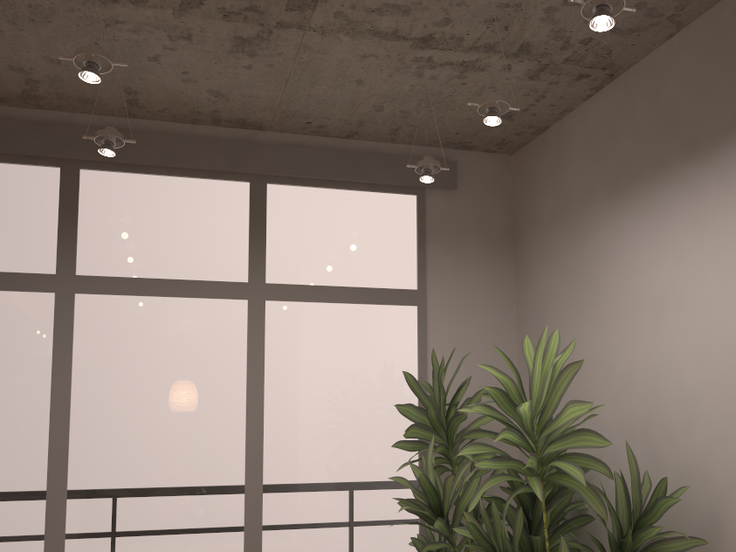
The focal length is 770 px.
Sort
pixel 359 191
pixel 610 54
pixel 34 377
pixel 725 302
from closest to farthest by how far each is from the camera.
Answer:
pixel 725 302, pixel 610 54, pixel 34 377, pixel 359 191

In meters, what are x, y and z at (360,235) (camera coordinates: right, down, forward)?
(-0.05, -0.24, 4.65)

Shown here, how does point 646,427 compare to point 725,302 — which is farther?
point 646,427

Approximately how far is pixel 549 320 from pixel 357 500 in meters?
1.52

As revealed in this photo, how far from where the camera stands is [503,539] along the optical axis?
3041 millimetres

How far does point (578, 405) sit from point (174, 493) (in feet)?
7.70

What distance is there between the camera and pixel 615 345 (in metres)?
3.73

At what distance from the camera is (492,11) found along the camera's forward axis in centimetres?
326

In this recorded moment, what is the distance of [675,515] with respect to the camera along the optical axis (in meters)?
3.20

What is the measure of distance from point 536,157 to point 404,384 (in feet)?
5.18

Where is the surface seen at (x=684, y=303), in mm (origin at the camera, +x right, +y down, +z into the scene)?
(1346, 117, 3242)

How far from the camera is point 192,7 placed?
3.24 m

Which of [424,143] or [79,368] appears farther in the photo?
[424,143]

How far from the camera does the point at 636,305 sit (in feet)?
11.8

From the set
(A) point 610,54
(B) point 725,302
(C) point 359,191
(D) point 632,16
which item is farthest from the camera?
(C) point 359,191

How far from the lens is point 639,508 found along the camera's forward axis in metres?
2.93

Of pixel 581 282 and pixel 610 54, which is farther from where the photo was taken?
pixel 581 282

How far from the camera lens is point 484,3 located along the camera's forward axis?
3195 mm

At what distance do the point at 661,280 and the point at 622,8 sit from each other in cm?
141

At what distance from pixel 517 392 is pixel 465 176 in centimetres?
218

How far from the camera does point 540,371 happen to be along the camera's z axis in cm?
302

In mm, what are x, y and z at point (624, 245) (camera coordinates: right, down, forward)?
(1238, -144, 3708)

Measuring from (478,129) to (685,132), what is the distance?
146 cm
